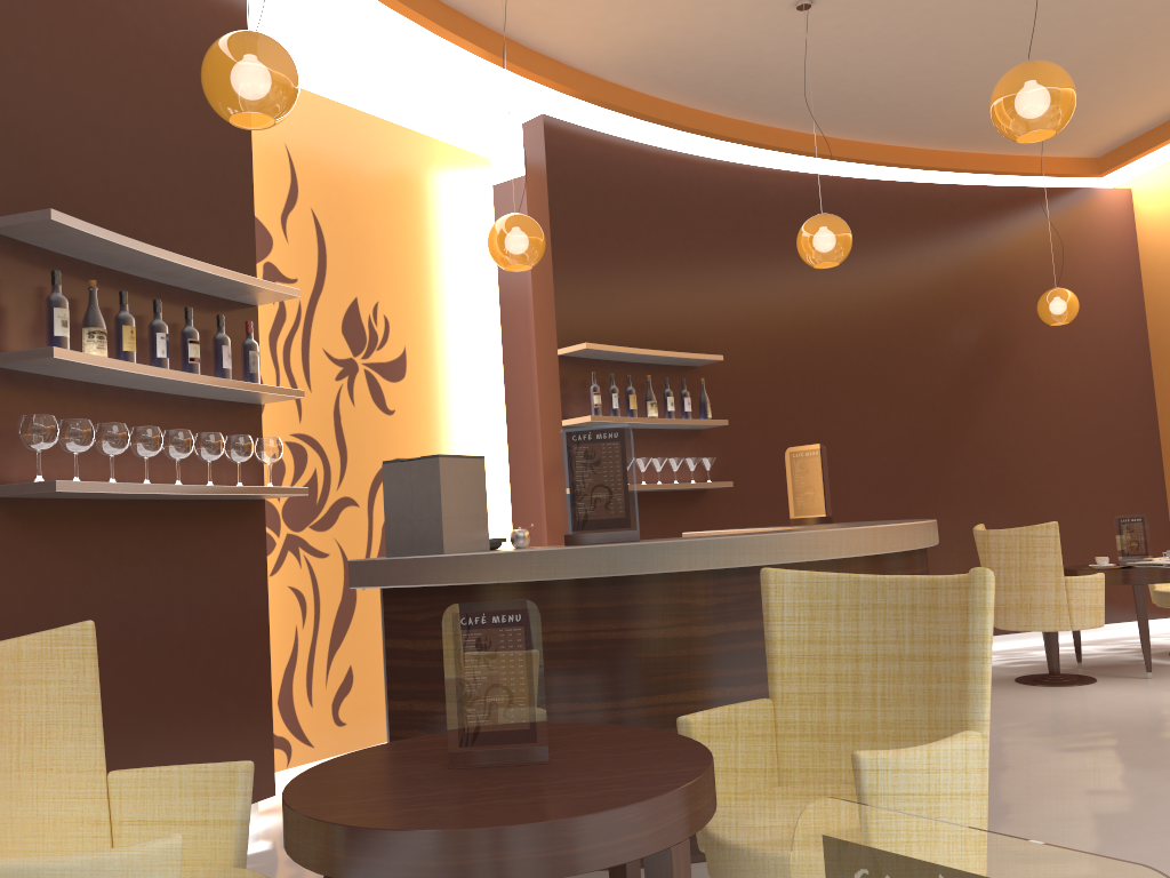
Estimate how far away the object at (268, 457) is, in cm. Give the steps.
Edges: (269, 436), (269, 486)
Real size ≈ 21.6 cm
Size in the image = 486 - 436 = 50 px
Focal length ≈ 1010 px
Distance from the camera = focal length · real size / size in the image = 1010 · 21.6 / 50 = 436.3 cm
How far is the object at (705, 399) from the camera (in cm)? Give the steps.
Edges: (703, 378), (705, 419)
Real size ≈ 27.8 cm
Size in the image = √((705 - 703)² + (419 - 378)²) = 41 px
Distance from the camera = focal length · real size / size in the image = 1010 · 27.8 / 41 = 684.8 cm
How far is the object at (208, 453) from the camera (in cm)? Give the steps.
Edges: (210, 431), (210, 486)
Real size ≈ 21.7 cm
Size in the image = 486 - 431 = 55 px
Distance from the camera = focal length · real size / size in the image = 1010 · 21.7 / 55 = 398.5 cm
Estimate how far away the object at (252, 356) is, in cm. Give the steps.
Edges: (249, 320), (251, 382)
Real size ≈ 26.4 cm
Size in the image = √((251 - 249)² + (382 - 320)²) = 62 px
Distance from the camera = focal length · real size / size in the image = 1010 · 26.4 / 62 = 430.1 cm
